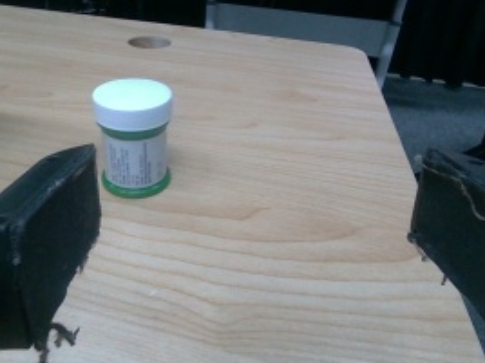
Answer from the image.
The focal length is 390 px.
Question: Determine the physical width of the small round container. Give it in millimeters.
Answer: about 32mm

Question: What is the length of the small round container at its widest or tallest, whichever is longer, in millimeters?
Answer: about 66mm

